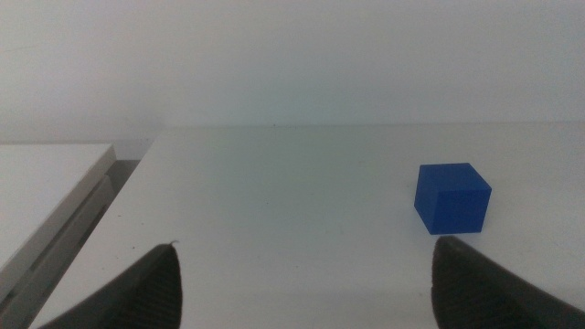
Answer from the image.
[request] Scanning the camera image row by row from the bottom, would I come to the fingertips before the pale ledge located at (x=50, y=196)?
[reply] Yes.
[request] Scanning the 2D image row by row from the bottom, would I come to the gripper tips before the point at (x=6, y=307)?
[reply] No.
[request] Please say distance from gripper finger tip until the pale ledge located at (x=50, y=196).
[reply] That's about 45 cm.
